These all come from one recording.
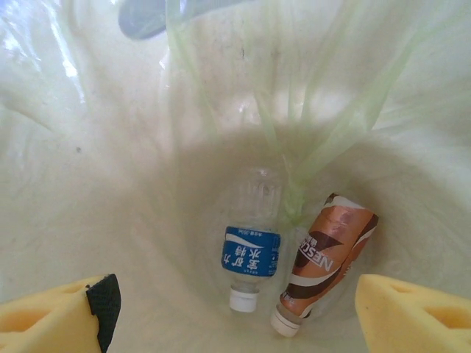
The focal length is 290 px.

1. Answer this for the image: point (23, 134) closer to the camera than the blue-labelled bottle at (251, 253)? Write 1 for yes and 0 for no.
1
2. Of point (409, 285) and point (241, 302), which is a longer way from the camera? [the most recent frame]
point (241, 302)
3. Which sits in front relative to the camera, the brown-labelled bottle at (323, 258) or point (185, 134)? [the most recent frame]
point (185, 134)
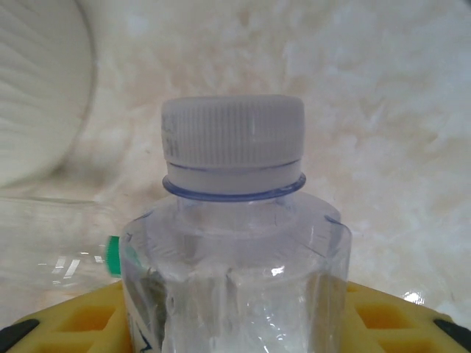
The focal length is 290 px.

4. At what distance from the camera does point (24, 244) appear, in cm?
25.3 cm
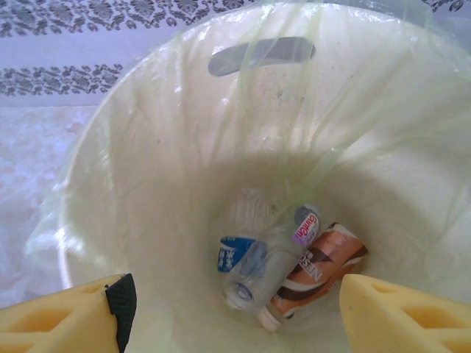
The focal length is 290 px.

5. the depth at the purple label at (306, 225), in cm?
39.2 cm
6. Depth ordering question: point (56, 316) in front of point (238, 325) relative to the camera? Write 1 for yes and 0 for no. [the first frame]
1
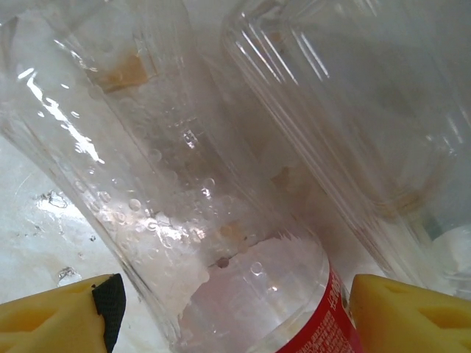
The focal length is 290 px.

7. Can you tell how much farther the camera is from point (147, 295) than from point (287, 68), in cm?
2.9 cm
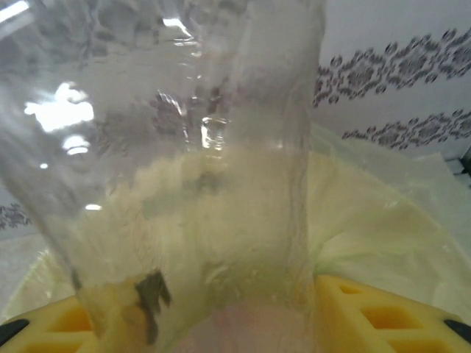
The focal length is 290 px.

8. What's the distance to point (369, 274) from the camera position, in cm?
20.4 cm
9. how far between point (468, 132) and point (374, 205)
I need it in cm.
39.9 cm
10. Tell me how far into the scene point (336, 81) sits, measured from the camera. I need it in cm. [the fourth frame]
11.4 cm
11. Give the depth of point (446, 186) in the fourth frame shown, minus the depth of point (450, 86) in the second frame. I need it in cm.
-5.9 cm
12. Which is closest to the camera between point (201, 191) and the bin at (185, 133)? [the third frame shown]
the bin at (185, 133)
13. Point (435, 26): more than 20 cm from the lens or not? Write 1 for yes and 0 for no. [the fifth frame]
1
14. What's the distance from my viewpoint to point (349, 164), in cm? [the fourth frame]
12.3 cm
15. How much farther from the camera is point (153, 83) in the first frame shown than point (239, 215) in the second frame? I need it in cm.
10.2 cm
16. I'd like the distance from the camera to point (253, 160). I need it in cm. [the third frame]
36.2 cm
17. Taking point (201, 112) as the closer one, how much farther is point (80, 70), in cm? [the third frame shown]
22.9 cm
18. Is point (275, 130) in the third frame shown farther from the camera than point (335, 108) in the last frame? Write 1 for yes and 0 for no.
0
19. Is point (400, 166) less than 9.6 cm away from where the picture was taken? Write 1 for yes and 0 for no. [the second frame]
0
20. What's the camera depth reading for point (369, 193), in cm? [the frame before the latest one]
12.7 cm
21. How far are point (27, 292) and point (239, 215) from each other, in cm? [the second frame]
25.8 cm
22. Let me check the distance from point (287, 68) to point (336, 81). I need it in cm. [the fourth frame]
2.0 cm
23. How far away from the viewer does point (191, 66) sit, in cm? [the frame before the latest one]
11.3 cm
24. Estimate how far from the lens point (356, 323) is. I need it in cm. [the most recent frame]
6.2 cm
